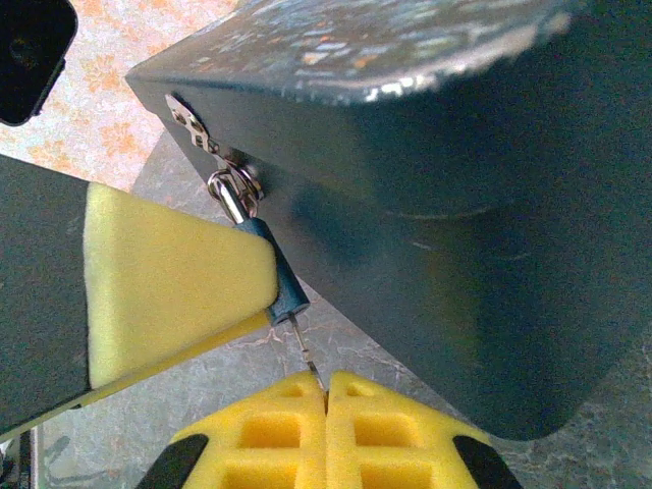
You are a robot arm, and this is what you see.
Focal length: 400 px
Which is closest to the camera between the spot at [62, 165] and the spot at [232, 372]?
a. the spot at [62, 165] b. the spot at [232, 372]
b
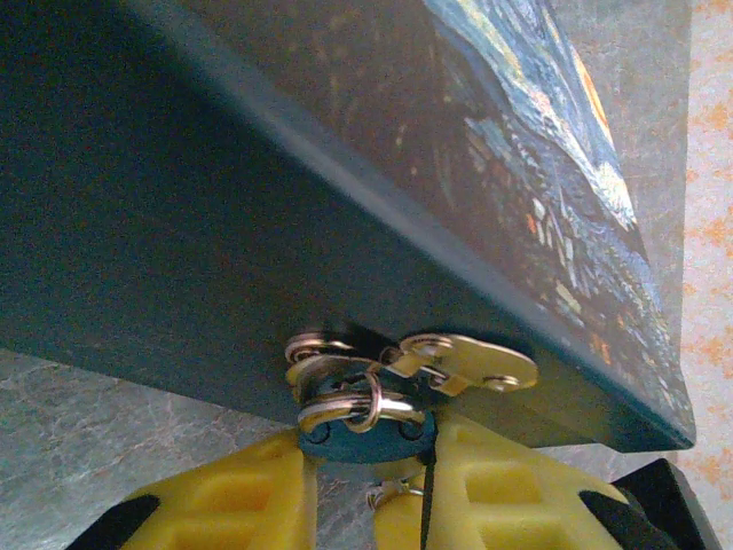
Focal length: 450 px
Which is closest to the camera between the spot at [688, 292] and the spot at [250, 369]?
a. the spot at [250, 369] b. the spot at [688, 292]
a
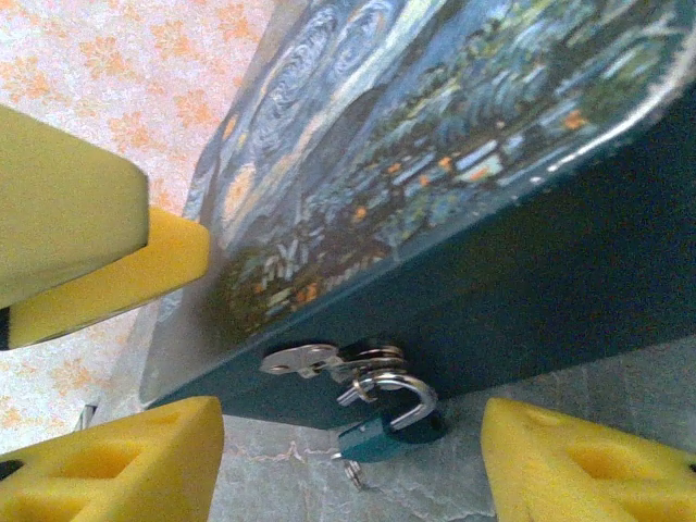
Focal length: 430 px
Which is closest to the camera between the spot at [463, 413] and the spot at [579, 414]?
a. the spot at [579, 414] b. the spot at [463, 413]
a
